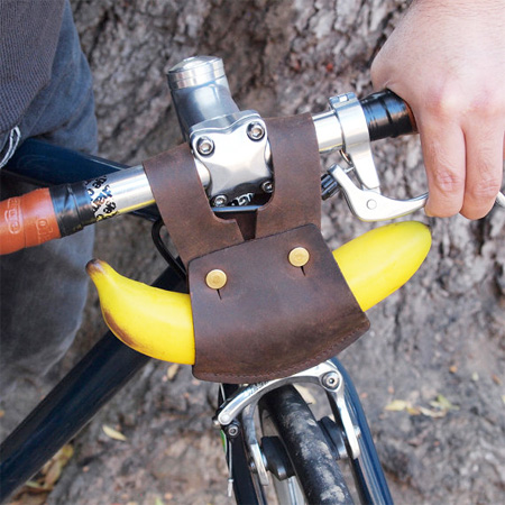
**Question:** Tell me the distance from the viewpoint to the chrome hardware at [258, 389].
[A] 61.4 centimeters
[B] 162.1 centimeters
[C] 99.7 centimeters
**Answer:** A

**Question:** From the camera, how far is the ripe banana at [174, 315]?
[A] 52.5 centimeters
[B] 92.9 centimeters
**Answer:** A

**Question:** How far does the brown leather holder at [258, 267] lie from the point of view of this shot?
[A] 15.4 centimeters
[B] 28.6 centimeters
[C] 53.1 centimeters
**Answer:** C

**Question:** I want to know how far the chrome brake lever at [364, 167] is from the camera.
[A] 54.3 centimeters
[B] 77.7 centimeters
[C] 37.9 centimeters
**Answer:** A

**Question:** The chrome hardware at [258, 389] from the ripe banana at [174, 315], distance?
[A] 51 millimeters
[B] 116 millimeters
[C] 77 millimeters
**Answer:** B

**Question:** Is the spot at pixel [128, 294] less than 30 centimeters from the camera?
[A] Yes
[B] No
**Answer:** B

